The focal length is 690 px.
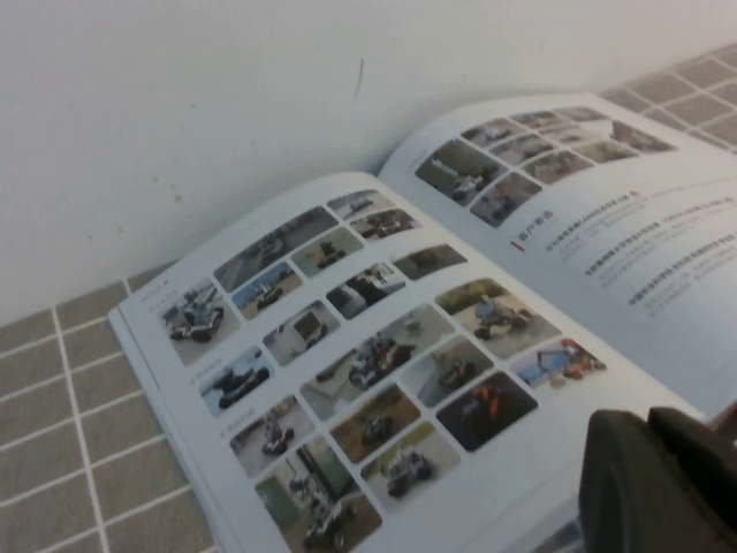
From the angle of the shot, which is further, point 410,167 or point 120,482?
point 410,167

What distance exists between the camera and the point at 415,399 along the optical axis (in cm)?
34.0

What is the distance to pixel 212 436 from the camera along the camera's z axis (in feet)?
1.20

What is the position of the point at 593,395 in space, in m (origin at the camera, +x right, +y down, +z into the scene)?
(0.108, 0.052, 0.330)

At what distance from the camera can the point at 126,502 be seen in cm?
35.2

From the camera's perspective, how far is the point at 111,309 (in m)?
0.47

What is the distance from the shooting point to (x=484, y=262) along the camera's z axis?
0.42 m

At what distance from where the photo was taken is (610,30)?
574mm

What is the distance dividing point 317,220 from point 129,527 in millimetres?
219

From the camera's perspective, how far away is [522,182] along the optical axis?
18.06 inches

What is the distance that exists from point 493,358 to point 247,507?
0.459 ft

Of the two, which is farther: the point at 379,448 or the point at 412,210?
the point at 412,210

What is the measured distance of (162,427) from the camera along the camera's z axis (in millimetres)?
385

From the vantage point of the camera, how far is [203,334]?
0.42m

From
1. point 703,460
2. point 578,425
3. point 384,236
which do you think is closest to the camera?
point 703,460

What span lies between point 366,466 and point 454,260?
146 millimetres

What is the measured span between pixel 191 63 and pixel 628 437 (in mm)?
388

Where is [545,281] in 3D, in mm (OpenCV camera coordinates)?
(104, -2, 404)

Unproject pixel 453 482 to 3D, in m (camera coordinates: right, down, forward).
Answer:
(0.039, 0.087, 0.307)

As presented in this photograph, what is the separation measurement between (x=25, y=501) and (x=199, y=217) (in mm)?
217

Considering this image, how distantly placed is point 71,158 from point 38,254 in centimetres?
7.2

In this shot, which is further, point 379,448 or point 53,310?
point 53,310

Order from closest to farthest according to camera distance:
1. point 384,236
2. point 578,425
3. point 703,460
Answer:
point 703,460
point 578,425
point 384,236
